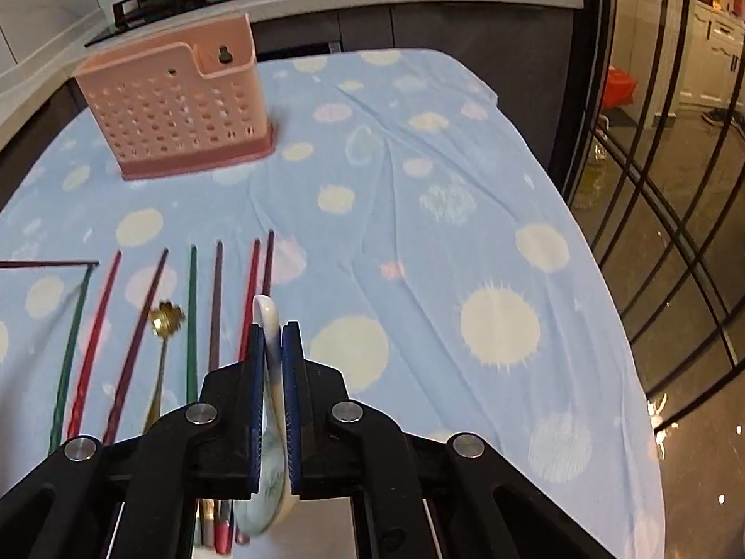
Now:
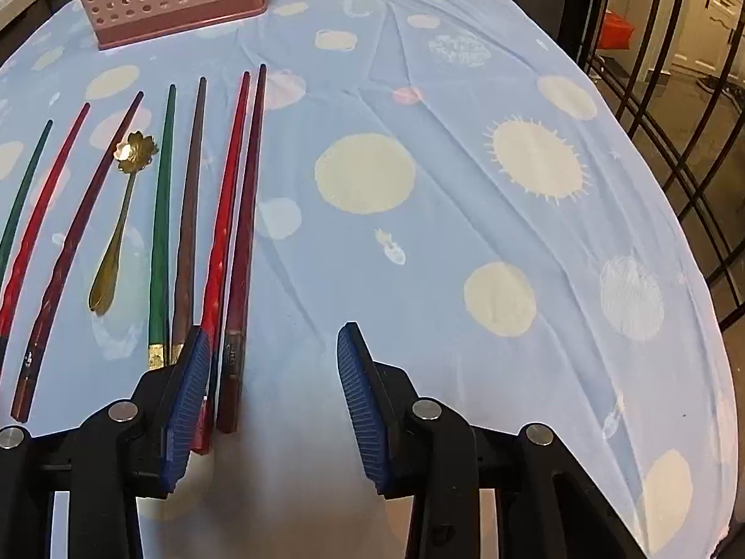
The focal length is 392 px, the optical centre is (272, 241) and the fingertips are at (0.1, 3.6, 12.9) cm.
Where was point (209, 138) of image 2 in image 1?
[227, 310]
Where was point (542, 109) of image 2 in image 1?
[514, 267]
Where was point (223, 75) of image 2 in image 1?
[237, 238]
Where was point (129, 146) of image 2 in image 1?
[162, 315]
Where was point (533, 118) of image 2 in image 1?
[504, 280]
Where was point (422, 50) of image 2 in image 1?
[412, 209]
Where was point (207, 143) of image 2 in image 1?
[225, 315]
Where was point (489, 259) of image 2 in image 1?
[437, 429]
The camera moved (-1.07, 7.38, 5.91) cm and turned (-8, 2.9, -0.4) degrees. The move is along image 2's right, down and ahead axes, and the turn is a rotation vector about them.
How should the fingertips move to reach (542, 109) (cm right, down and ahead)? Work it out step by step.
Match in image 1: (514, 267)
Lens distortion: too large to triangulate
Depth by eye ≈ 20.5 cm
Right of the camera ≈ 18.0 cm
Down from the camera ≈ -8.8 cm
Offset = (right, down, depth) − fingertips = (18.0, -8.8, 20.5) − (0.1, 3.6, 12.9) = (17.9, -12.4, 7.6) cm
Between the fingers? no
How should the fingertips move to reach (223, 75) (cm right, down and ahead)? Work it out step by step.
Match in image 1: (237, 238)
Lens distortion: too large to triangulate
Depth by eye ≈ 26.9 cm
Right of the camera ≈ -3.7 cm
Down from the camera ≈ -12.2 cm
Offset = (right, down, depth) − fingertips = (-3.7, -12.2, 26.9) − (0.1, 3.6, 12.9) = (-3.8, -15.8, 14.0) cm
Between the fingers? no
